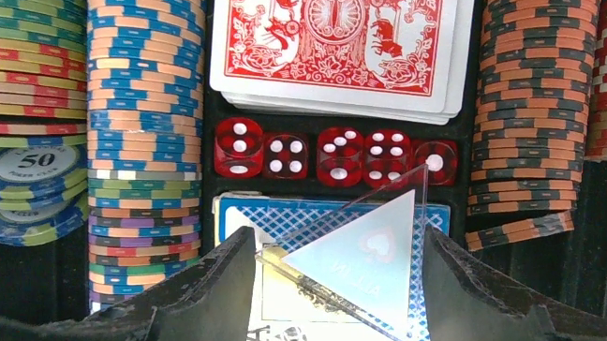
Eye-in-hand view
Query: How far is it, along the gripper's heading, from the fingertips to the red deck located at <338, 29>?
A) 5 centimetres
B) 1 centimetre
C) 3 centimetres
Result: A
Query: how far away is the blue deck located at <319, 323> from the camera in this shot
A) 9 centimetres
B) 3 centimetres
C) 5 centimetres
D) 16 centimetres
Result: D
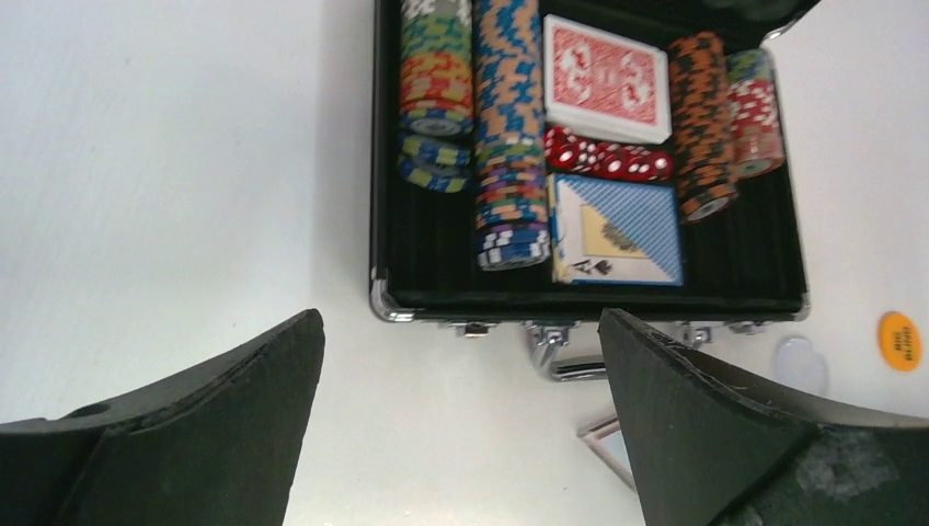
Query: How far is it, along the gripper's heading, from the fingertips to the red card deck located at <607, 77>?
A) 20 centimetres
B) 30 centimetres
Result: A
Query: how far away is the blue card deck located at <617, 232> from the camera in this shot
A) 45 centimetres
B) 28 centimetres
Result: B
